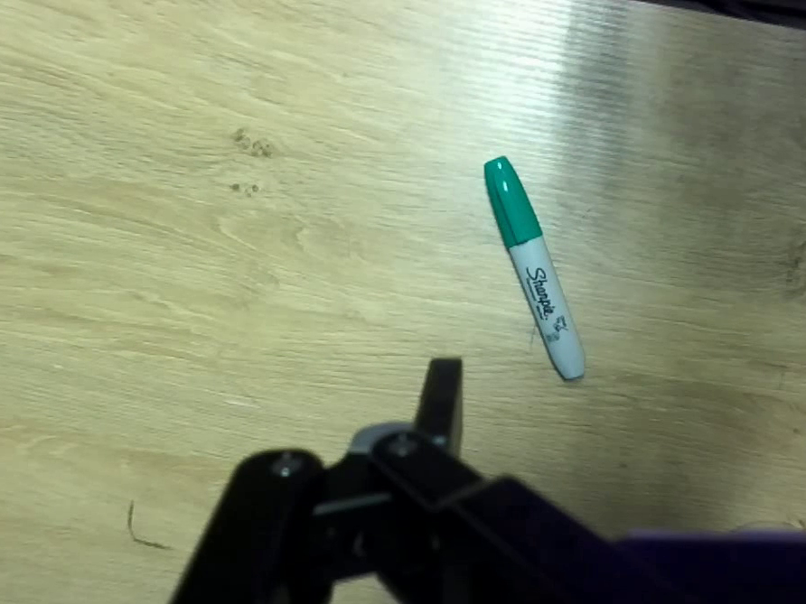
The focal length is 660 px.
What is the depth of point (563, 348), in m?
0.399
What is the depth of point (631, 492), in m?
0.427
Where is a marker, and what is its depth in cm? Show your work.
Position in the image: (519, 227)
Edge pixels: (493, 160), (575, 378)
Apparent size = sqrt((575 - 493)^2 + (378 - 160)^2) = 233 px
Physical size: about 13.9 cm
Distance = focal length * physical size / apparent size = 660 * 13.9 / 233 = 39.4 cm
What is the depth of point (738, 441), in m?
0.418
